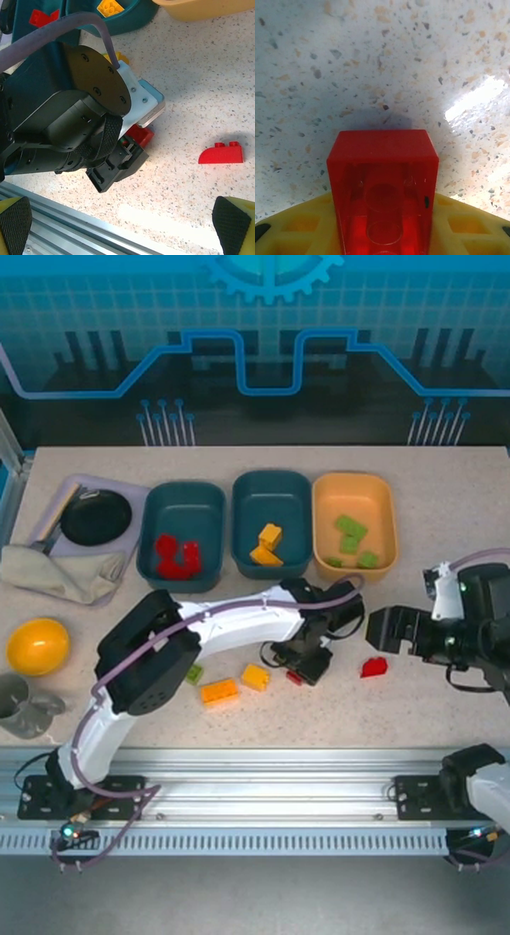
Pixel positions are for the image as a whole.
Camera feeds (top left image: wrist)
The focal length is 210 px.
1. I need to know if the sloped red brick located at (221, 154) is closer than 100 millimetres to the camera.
no
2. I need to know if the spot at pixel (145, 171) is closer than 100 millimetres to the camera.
no
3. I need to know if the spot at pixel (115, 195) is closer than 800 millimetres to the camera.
yes
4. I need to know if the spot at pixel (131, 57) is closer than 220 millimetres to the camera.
no
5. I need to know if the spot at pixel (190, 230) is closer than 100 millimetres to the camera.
no
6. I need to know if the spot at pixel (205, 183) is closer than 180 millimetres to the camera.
no
